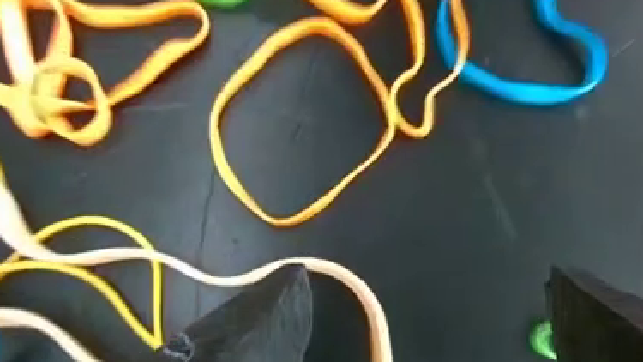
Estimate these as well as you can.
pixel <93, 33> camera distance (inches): 7.2
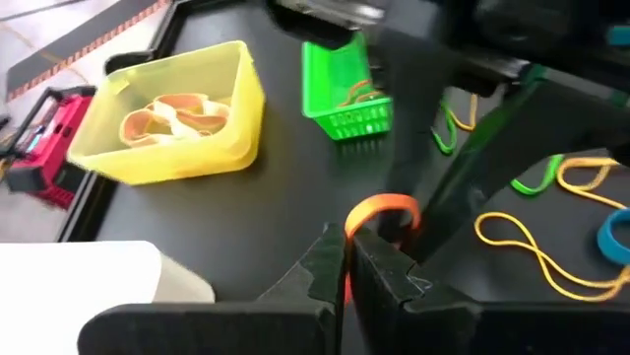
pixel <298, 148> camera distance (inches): 12.8
